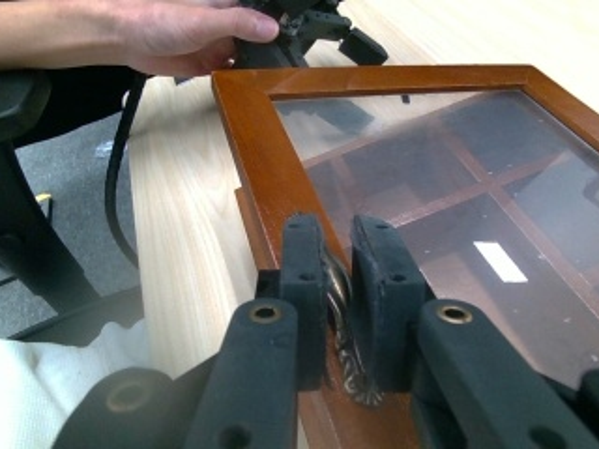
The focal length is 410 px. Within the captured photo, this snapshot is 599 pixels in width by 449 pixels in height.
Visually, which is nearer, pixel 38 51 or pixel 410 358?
pixel 410 358

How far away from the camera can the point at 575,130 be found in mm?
244

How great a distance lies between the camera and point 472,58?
1.177 feet

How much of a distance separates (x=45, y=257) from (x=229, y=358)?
0.462 meters

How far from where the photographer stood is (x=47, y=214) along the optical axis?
140.7cm

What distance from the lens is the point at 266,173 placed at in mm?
177

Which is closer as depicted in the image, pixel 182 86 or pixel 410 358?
pixel 410 358

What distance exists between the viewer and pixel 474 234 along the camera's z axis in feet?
0.595

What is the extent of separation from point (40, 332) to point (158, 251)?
0.264 m

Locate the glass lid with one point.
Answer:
(504, 214)

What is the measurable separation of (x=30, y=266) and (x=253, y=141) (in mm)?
377

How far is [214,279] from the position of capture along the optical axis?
280mm

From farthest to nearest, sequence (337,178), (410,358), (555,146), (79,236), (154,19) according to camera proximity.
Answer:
1. (79,236)
2. (154,19)
3. (555,146)
4. (337,178)
5. (410,358)

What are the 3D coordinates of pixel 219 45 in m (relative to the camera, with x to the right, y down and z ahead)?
(-0.067, -0.150, 0.341)

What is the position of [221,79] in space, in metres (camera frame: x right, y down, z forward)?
(-0.043, -0.080, 0.223)

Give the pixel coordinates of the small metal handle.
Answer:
(337, 309)

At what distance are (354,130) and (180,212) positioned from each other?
0.557ft

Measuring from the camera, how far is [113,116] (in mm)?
1711

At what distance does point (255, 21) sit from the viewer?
0.278 meters
